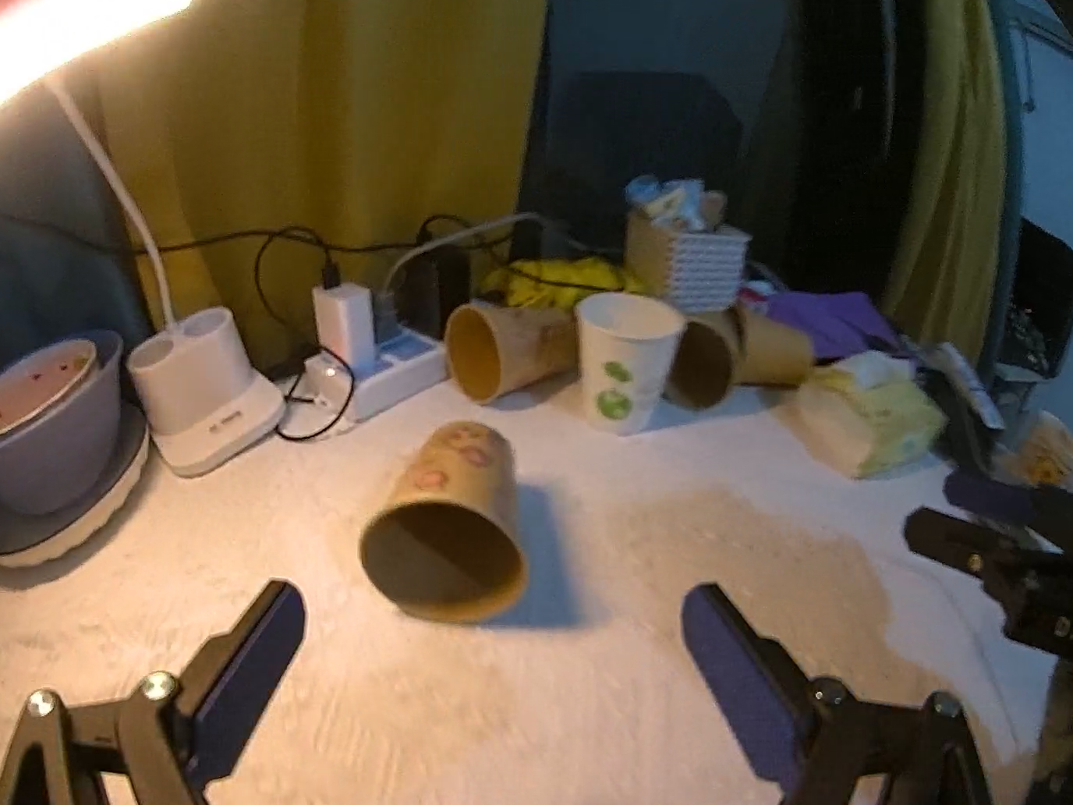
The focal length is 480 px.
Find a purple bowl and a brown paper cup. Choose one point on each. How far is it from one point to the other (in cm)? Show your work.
Purple bowl: pixel (79, 433), depth ≈ 20.9 cm
Brown paper cup: pixel (503, 348), depth ≈ 31.5 cm
Difference in the image plane ≈ 26.3 cm
Depth difference = 31.5 - 20.9 = 10.6 cm
Total distance = sqrt(difference in the image plane^2 + depth difference^2) = sqrt(26.3^2 + 10.6^2) = 28.4 cm
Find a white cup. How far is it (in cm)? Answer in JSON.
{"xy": [620, 398], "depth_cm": 30.6}
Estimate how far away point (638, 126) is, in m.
0.47
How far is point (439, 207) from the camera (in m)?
0.35
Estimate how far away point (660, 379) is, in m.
0.30
